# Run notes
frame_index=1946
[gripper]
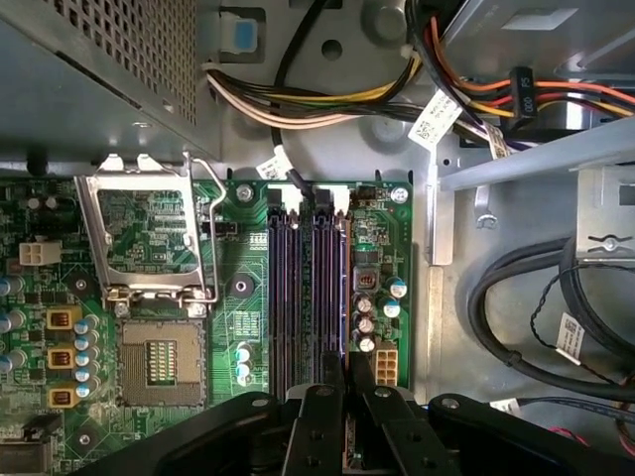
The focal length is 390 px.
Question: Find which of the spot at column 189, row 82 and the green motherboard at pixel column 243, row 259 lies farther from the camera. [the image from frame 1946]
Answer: The green motherboard at pixel column 243, row 259

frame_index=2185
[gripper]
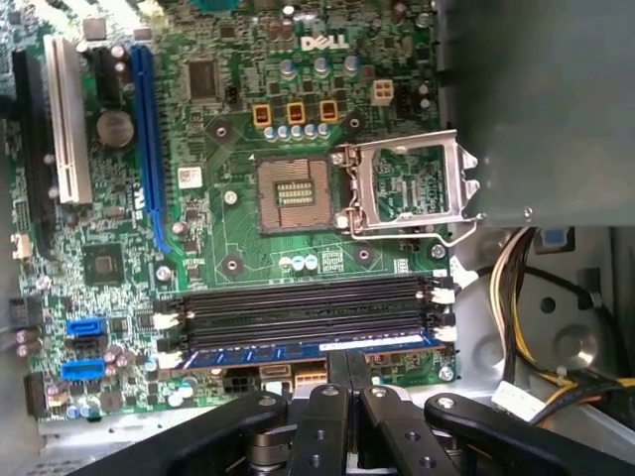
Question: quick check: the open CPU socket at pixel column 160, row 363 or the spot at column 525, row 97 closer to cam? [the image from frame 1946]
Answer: The spot at column 525, row 97

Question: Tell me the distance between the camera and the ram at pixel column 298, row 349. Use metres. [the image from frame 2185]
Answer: ~0.210 m

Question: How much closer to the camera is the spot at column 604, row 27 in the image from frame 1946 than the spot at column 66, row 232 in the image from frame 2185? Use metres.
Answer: 0.088 m

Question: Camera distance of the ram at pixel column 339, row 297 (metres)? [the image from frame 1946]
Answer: ~0.177 m

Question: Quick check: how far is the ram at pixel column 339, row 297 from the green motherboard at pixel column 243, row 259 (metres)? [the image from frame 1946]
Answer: ~0.048 m

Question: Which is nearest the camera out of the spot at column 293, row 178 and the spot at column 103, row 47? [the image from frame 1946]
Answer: The spot at column 103, row 47

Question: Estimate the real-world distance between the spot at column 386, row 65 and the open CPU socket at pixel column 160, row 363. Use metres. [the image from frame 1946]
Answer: ~0.180 m

